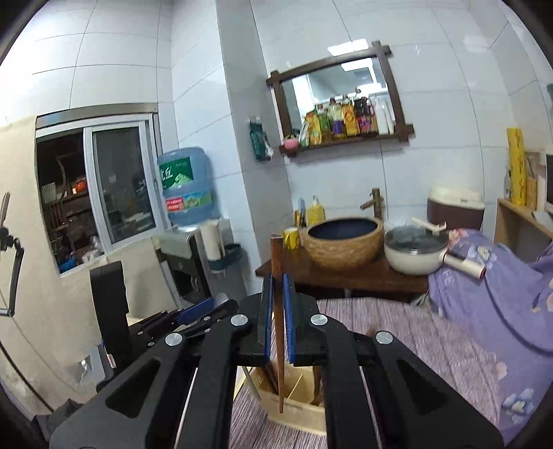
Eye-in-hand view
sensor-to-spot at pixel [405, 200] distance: 97.8 cm
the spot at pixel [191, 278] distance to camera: 103.9 cm
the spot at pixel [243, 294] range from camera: 121.6 cm
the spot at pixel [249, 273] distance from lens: 117.4 cm
